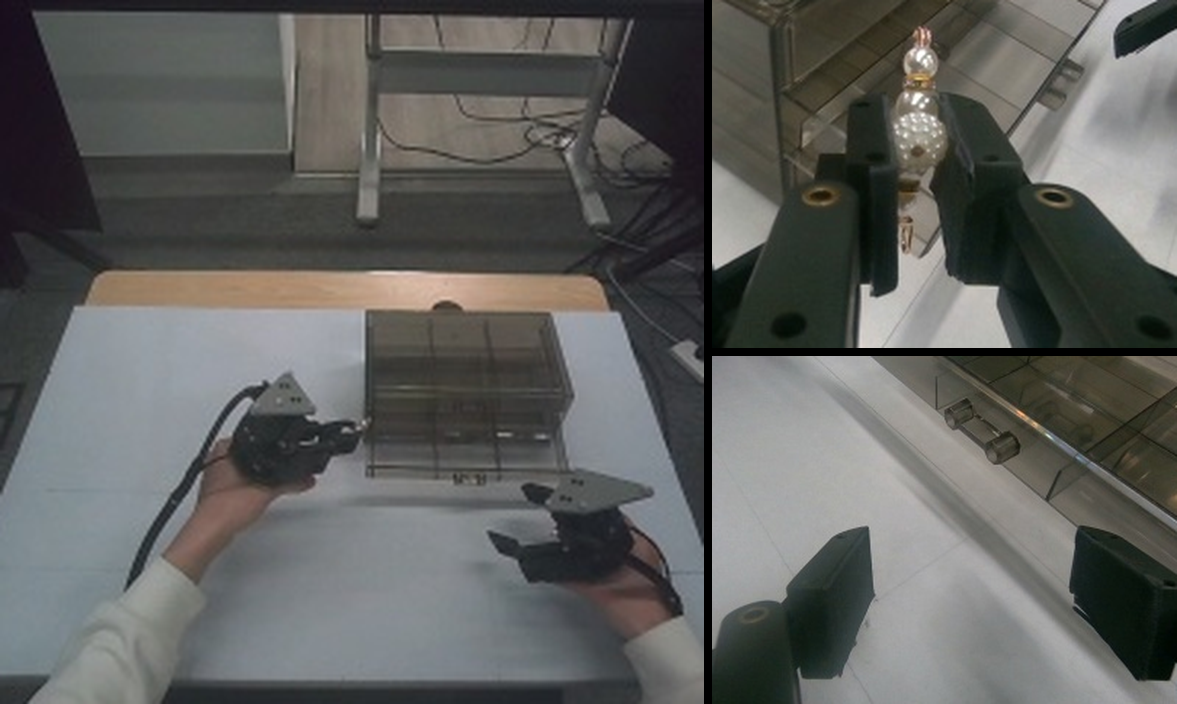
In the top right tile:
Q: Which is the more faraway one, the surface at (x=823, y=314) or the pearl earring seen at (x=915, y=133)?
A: The pearl earring seen at (x=915, y=133).
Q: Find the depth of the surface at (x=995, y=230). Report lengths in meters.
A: 0.090 meters.
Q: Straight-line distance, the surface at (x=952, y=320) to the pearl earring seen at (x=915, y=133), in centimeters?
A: 11.5 centimeters.
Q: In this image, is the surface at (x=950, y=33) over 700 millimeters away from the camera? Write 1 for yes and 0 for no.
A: 0
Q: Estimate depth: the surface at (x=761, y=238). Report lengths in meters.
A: 0.188 meters.
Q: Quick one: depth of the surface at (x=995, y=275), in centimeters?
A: 9.4 centimeters.
